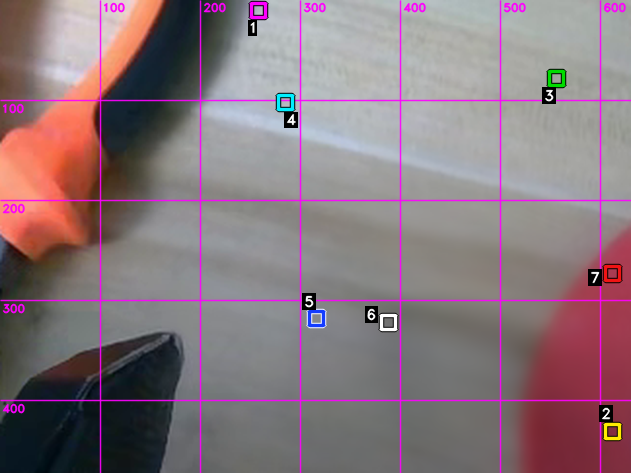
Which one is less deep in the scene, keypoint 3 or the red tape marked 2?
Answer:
the red tape marked 2
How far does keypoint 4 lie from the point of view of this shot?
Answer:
17.3 centimeters
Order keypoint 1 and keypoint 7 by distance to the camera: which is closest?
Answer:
keypoint 7
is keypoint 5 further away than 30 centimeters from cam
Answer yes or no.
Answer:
no
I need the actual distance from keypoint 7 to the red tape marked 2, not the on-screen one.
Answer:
3.1 centimeters
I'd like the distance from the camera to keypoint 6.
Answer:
15.4 centimeters
